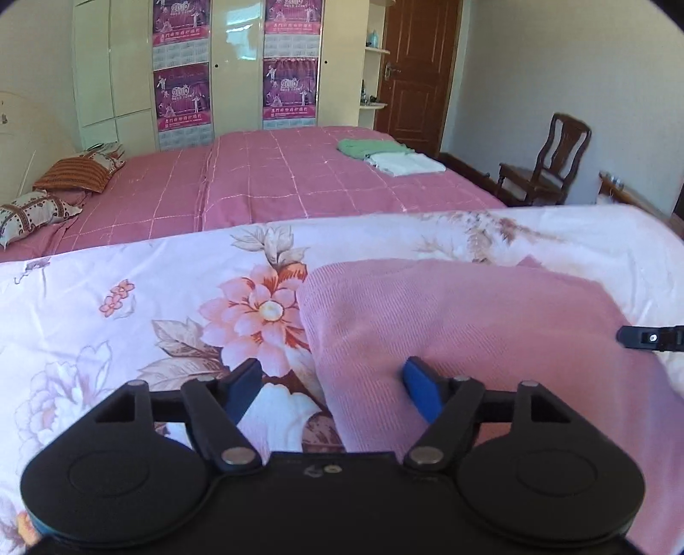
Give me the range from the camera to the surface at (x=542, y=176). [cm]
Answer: Roughly 199.0cm
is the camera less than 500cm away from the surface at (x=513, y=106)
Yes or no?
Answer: Yes
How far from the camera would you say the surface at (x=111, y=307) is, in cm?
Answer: Roughly 19.3cm
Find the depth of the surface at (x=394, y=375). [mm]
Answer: Roughly 142mm
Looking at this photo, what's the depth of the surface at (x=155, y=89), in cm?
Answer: Roughly 153.8cm
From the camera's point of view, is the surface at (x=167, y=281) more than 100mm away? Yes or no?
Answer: Yes
